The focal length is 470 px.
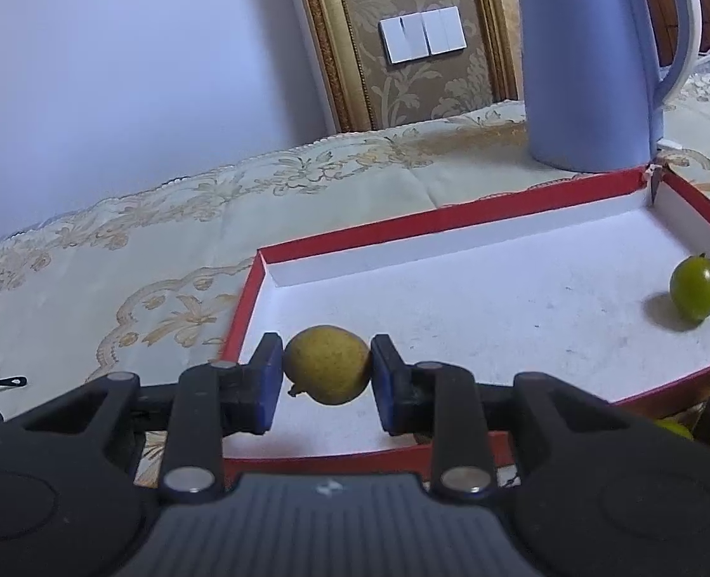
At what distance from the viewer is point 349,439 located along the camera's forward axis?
0.746ft

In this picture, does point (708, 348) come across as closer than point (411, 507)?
No

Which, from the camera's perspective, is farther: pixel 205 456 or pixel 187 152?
pixel 187 152

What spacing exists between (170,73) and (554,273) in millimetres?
830

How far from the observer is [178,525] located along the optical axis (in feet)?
0.175

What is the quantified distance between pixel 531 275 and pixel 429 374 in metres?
0.217

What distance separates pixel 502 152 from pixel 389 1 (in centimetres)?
50.1

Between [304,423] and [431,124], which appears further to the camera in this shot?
[431,124]

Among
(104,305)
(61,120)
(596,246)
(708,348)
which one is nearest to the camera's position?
(708,348)

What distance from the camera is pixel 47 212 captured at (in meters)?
0.866

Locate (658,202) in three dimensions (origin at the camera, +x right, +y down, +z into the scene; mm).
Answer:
(239, -59, 311)

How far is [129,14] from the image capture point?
734 mm

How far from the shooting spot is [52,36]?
70.3 cm

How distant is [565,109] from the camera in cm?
38.7

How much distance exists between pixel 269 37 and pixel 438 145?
510 millimetres

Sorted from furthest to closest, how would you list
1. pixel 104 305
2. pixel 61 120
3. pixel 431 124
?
pixel 61 120, pixel 431 124, pixel 104 305

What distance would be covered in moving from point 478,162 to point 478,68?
54.0cm

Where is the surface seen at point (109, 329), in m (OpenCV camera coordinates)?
(-0.202, 0.039, 0.355)

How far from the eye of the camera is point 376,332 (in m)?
0.289

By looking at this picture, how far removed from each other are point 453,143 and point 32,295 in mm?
525

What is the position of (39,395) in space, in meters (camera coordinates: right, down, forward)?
(-0.235, 0.089, 0.294)

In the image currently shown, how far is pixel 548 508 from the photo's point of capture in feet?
0.184

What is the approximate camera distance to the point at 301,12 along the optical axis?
773 mm
